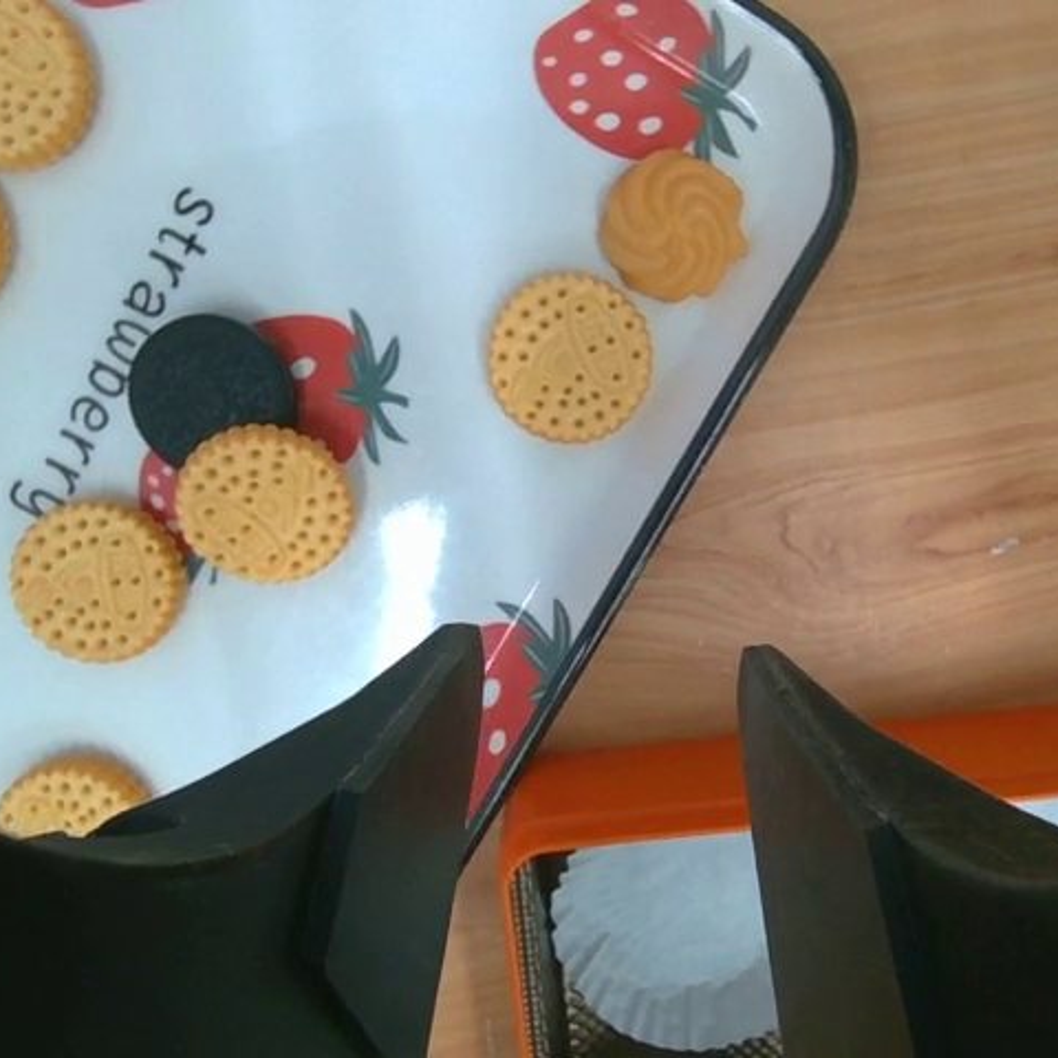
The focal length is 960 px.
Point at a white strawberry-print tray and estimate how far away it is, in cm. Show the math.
Pixel: (349, 159)
Edges: (7, 283), (613, 608)
Size in pixels = √((613 − 7)² + (608 − 283)²) = 688 px
Actual size ≈ 19.9 cm
Distance = focal length × actual size ÷ size in pixels = 960 × 19.9 ÷ 688 = 27.8 cm
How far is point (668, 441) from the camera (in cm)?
28.2
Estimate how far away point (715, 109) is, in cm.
27.0
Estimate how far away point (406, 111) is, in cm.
26.9
